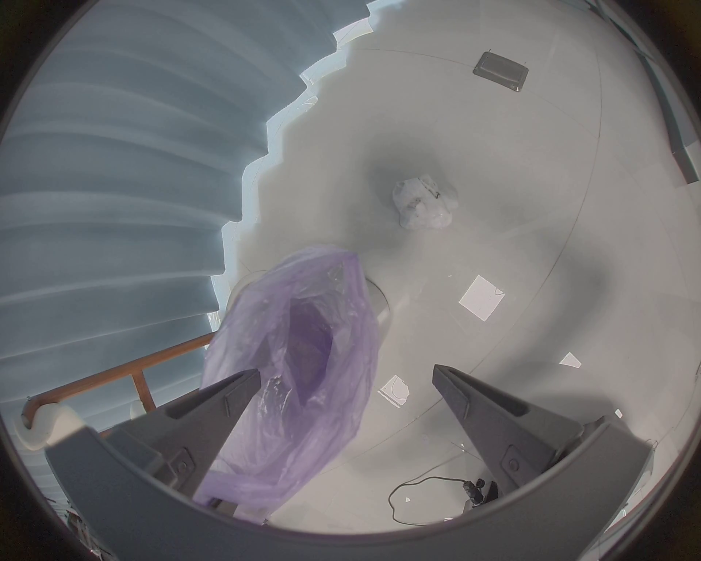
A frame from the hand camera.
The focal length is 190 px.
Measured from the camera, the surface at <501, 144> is 256 millimeters away.
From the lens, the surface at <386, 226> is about 381 millimeters away.
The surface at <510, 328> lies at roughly 293 millimeters from the camera.
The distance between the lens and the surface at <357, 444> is 476 millimeters.
